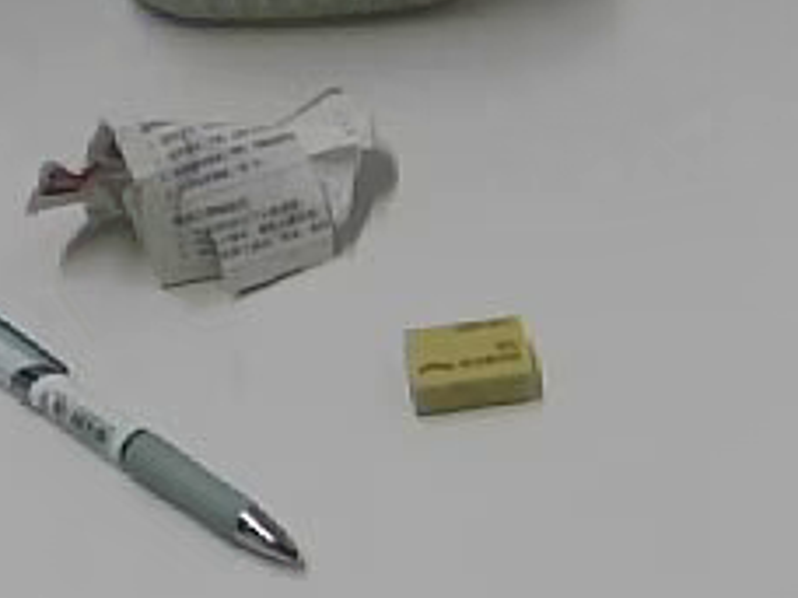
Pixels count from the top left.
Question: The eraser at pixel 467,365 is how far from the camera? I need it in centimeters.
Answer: 43.9 cm

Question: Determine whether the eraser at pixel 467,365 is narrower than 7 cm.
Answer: yes

